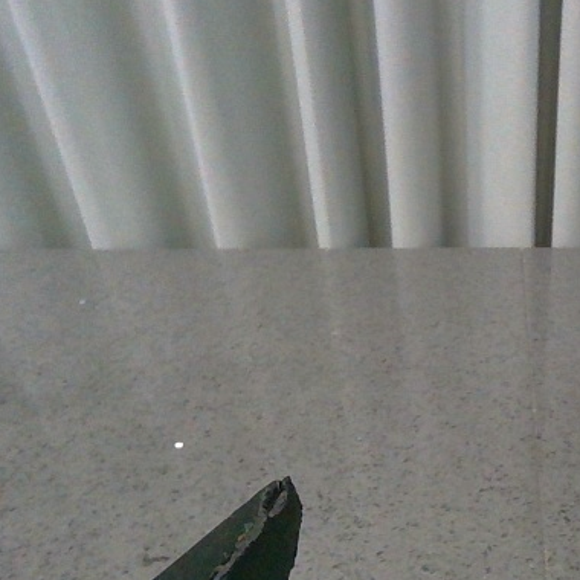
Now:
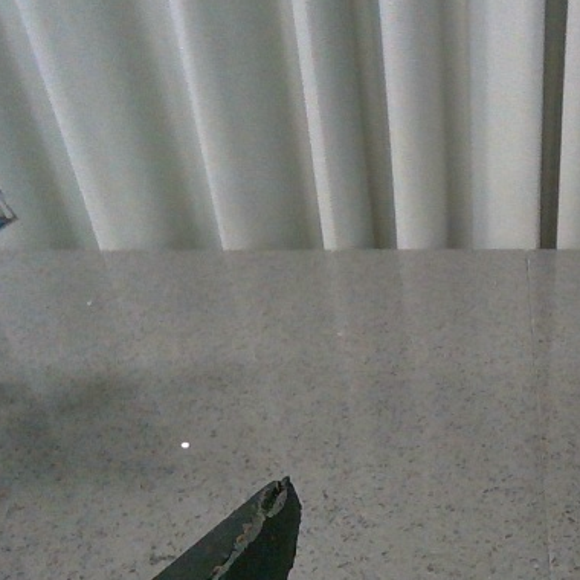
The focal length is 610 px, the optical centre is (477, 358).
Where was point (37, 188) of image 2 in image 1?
[29, 187]
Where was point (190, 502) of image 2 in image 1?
[183, 503]
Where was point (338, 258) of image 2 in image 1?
[332, 257]
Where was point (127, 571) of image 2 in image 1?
[120, 572]
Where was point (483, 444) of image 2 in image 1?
[478, 444]
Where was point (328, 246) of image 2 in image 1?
[323, 245]
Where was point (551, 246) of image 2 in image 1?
[547, 244]
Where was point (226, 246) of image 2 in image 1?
[220, 245]
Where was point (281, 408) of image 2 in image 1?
[276, 407]
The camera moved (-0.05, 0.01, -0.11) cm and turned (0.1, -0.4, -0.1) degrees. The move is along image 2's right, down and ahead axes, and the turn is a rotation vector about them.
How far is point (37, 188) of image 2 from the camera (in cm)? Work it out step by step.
Same point in image 1: (29, 187)
Lens distortion: too large to triangulate
Depth ≈ 67.6 cm
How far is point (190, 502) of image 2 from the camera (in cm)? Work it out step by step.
Same point in image 1: (183, 503)
Lens distortion: small
Without the rotation = (183, 503) rotated by (-0.1, 0.4, 0.1) degrees = (188, 503)
Parallax in x = 188 − 190 = -2 px, too small to triangulate
Depth ≈ 33.0 cm
